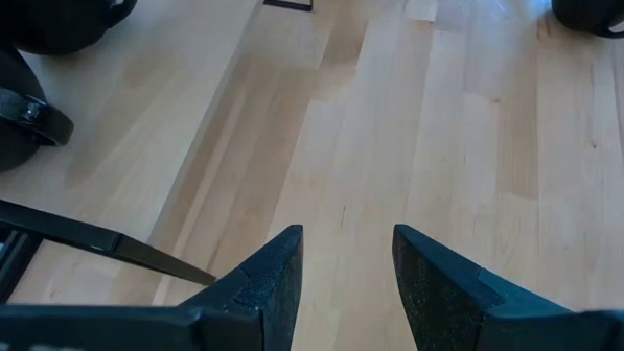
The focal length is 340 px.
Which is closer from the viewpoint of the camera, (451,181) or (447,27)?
(451,181)

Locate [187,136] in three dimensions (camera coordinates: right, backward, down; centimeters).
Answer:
(-9.0, -24.5, -2.8)

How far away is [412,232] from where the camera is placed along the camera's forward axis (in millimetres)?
99

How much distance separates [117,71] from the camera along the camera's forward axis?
0.894 feet

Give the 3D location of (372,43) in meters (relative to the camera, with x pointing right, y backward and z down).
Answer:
(0.084, -0.467, -0.183)

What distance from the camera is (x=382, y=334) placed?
319 mm

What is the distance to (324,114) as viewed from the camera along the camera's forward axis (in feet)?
1.386

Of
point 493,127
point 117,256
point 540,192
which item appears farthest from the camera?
point 493,127

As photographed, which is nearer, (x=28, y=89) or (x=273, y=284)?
(x=273, y=284)

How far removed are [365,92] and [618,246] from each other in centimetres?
32.2

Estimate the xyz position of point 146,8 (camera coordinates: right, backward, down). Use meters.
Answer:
(-0.146, -0.300, -0.148)

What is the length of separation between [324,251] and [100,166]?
0.216 m

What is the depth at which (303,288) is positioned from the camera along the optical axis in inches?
13.33

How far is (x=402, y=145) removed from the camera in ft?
1.316

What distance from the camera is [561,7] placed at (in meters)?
0.451

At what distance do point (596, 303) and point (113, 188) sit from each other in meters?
0.439

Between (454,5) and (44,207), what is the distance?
54.3cm

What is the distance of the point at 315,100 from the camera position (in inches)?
16.97

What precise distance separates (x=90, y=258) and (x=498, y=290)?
40.4 cm

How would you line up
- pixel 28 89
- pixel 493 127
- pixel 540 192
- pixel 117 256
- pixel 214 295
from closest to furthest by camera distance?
pixel 214 295 → pixel 117 256 → pixel 28 89 → pixel 540 192 → pixel 493 127

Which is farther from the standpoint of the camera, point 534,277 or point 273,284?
point 534,277

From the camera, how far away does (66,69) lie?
0.901ft

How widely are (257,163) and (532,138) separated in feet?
1.081
